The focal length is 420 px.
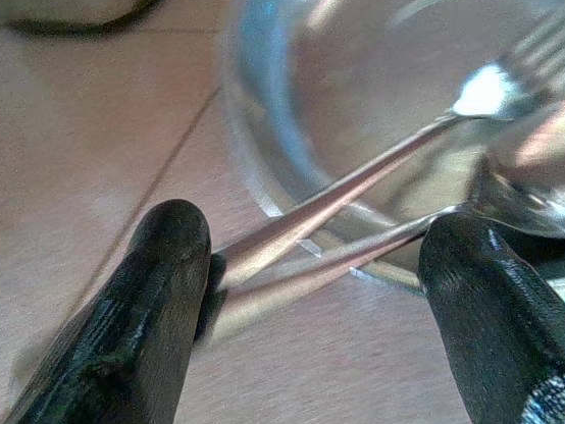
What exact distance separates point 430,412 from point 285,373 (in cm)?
4.2

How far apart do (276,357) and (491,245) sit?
0.234 feet

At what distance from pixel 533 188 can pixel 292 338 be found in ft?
0.266

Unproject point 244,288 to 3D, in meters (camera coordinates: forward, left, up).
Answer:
(0.117, 0.011, -0.022)

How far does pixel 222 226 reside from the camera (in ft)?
0.501

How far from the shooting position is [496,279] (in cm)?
7.2

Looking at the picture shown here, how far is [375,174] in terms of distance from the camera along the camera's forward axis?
13.0 centimetres

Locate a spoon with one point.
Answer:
(563,168)

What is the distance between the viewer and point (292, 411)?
0.385ft

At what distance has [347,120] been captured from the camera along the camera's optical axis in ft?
0.517

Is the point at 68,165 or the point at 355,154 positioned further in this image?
the point at 68,165

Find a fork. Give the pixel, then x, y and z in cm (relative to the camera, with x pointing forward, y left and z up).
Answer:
(491, 88), at (13.5, -7.0, 4.1)

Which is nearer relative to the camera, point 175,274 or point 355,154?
point 175,274

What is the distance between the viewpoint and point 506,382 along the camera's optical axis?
0.210 feet

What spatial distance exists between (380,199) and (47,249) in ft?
0.447

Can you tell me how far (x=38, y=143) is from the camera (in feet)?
0.706

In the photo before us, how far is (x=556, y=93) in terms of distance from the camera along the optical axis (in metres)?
0.128

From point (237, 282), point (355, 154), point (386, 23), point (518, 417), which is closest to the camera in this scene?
point (518, 417)

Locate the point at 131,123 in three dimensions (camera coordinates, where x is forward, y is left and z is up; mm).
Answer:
(210, 77, 45)
